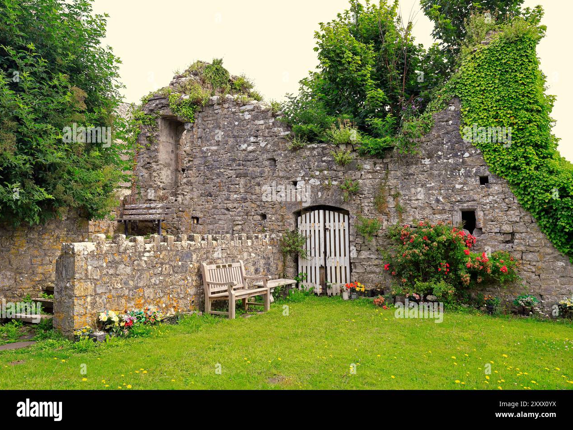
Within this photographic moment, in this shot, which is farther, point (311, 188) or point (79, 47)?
point (311, 188)

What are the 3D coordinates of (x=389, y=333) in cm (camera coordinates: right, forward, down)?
(182, 664, 208)

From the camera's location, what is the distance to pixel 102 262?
19.7 feet

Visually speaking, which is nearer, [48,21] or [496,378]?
[496,378]

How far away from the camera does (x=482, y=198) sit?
9.06 m

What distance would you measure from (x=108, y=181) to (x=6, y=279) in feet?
9.39

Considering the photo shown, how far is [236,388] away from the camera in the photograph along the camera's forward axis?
13.7 feet

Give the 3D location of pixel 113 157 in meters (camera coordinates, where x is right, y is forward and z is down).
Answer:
(-4.24, 9.22, -1.41)

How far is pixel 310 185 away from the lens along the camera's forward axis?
10594mm

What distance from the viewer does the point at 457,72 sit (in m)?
9.78

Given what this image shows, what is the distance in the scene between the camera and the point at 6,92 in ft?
21.5

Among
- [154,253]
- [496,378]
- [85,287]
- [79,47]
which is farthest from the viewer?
[79,47]

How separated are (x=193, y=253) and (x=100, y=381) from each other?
368cm

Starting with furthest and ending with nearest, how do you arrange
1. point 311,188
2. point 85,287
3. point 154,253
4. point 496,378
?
point 311,188
point 154,253
point 85,287
point 496,378

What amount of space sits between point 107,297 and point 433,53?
11.6 metres

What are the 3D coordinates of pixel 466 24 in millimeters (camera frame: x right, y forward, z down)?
(5175, 10855, -5468)

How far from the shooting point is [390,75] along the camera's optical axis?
11455 mm

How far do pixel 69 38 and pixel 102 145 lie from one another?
233 centimetres

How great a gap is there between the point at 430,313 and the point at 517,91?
5.53 m

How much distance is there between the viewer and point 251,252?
9.52m

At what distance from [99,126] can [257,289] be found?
17.6 feet

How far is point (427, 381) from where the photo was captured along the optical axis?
4.47m

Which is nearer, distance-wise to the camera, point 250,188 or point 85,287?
point 85,287
